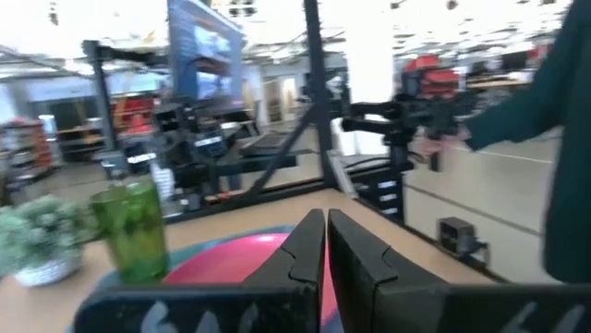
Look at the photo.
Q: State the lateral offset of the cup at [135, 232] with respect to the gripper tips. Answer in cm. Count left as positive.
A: 23.7
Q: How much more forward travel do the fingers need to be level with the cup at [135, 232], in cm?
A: 26.0
